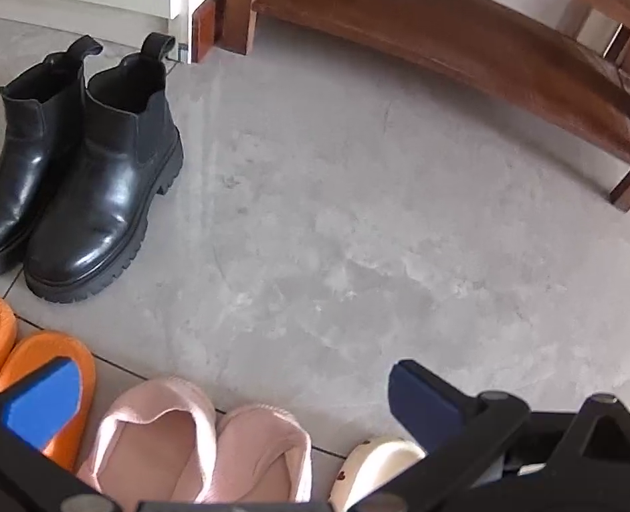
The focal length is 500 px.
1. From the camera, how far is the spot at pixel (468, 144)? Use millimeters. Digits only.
690
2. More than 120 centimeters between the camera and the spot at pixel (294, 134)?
Nope
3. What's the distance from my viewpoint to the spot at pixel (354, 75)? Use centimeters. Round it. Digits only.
72
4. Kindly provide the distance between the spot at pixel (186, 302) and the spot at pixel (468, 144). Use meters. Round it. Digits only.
0.46
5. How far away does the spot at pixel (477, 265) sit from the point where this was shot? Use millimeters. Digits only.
584
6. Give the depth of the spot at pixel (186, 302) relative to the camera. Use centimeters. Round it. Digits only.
49
